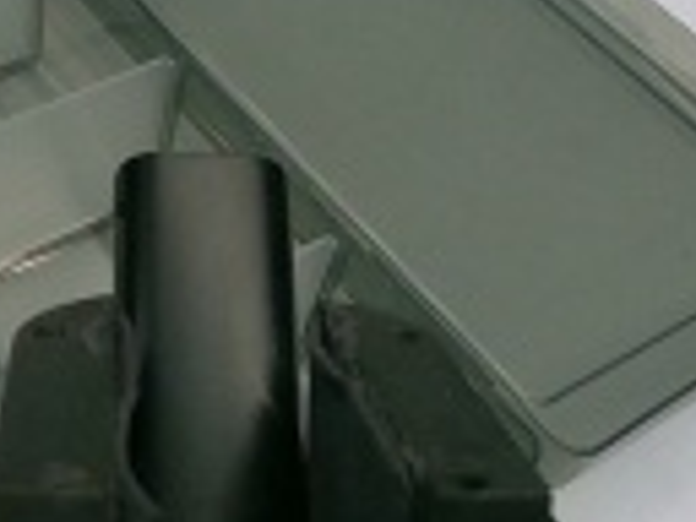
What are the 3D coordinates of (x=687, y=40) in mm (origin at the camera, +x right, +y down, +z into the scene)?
(80, -53, 312)

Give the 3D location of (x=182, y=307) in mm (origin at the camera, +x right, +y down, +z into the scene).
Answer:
(-13, 4, 93)

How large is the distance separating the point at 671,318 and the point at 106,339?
189 millimetres

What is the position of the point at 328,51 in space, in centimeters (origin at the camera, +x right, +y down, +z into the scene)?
(-0.6, -4.9, 28.8)

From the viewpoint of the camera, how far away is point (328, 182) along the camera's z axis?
26.2 centimetres

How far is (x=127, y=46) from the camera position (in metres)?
0.241

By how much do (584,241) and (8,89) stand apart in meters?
0.131

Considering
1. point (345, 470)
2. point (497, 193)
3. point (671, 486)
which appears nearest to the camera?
point (345, 470)

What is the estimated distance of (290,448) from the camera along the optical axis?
0.092m

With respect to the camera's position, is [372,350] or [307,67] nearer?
[372,350]

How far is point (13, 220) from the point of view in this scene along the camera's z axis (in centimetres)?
22.2

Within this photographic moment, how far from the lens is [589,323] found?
0.254 meters

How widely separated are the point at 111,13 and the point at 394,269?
0.083m

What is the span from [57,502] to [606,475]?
0.613ft

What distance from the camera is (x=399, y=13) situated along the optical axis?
11.93 inches

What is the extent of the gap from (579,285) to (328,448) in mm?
180

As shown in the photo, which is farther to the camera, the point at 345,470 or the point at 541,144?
the point at 541,144

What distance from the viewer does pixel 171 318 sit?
0.304ft

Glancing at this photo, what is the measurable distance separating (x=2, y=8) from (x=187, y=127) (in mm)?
53

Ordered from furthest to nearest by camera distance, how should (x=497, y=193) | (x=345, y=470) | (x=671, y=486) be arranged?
(x=497, y=193) → (x=671, y=486) → (x=345, y=470)

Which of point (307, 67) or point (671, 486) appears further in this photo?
point (307, 67)

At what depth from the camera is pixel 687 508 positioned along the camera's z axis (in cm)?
24.0

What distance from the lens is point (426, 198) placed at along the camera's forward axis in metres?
0.266
